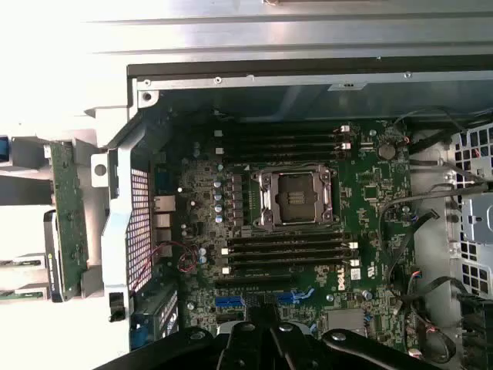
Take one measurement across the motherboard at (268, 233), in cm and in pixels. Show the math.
Physical size ~ 25.9 cm
Edges: (157, 231), (377, 235)
Size in the image = sqrt((377 - 157)**2 + (235 - 231)**2) = 220 px
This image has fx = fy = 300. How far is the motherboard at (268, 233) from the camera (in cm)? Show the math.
Distance from the camera = focal length * physical size / size in the image = 300 * 25.9 / 220 = 35.3 cm
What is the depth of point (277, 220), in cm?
35.4
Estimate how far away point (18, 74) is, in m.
0.38
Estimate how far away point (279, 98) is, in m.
0.28
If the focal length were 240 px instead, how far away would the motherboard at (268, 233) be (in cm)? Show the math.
Distance from the camera = focal length * physical size / size in the image = 240 * 25.9 / 220 = 28.3 cm
